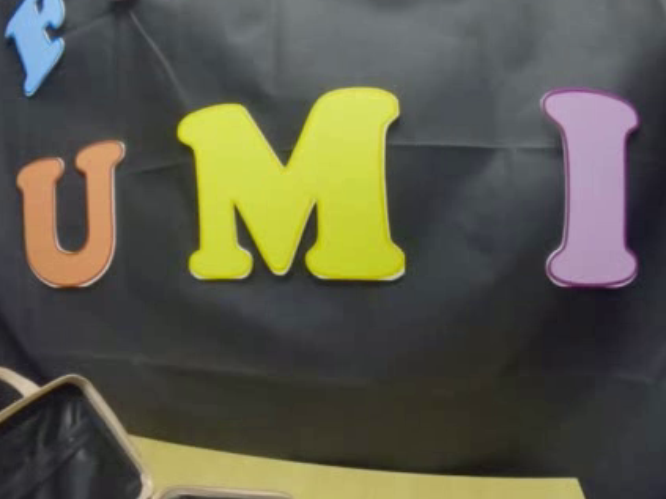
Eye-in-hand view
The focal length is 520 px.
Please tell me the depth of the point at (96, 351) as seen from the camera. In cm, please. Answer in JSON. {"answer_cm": 88.0}
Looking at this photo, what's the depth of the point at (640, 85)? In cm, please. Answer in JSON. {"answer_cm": 65.8}
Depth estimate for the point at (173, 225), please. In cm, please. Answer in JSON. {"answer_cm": 83.5}
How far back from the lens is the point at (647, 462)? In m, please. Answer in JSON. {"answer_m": 0.708}
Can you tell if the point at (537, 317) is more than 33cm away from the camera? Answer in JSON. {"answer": true}
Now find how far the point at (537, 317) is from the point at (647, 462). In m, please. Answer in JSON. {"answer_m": 0.371}
